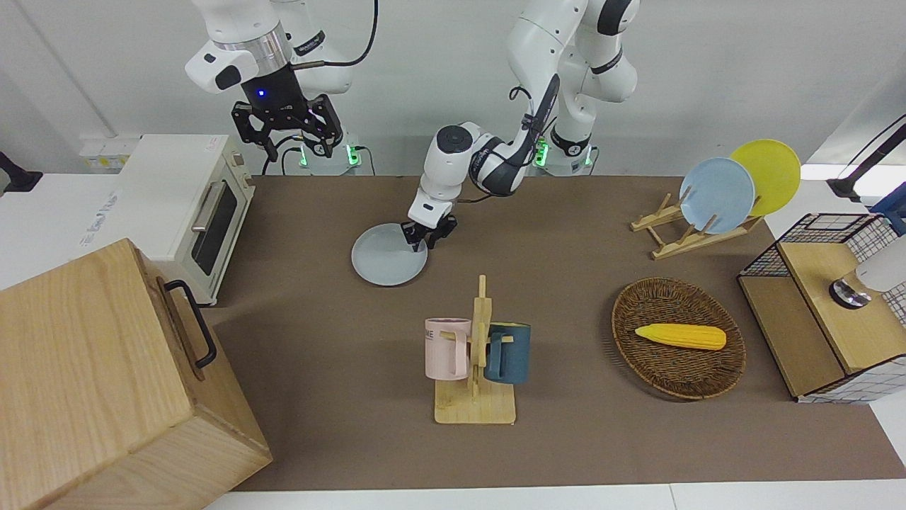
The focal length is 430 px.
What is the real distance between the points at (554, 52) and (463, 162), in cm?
26.9
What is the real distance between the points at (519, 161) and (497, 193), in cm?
8.1
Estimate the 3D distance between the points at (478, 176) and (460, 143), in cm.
10.5
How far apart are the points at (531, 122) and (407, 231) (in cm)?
36.4
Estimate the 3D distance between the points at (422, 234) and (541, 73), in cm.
43.1
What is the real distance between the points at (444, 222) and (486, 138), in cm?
21.1
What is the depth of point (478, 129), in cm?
89.5
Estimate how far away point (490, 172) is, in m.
0.877
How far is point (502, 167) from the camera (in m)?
0.866
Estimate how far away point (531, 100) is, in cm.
84.5
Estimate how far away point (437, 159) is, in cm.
82.6
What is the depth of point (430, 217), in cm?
89.4
